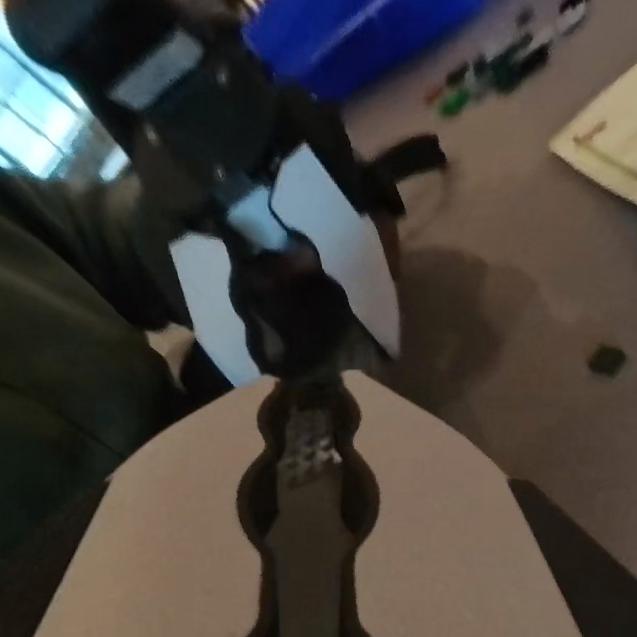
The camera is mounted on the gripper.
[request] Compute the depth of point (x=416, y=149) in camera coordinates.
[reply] It's about 0.372 meters away.
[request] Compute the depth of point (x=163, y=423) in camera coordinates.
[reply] It's about 0.362 meters away.
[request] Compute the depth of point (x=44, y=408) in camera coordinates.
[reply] It's about 0.310 meters away.
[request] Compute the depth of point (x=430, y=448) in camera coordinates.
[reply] It's about 0.101 meters away.
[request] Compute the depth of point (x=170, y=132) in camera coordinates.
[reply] It's about 0.285 meters away.
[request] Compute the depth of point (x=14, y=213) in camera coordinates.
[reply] It's about 0.438 meters away.
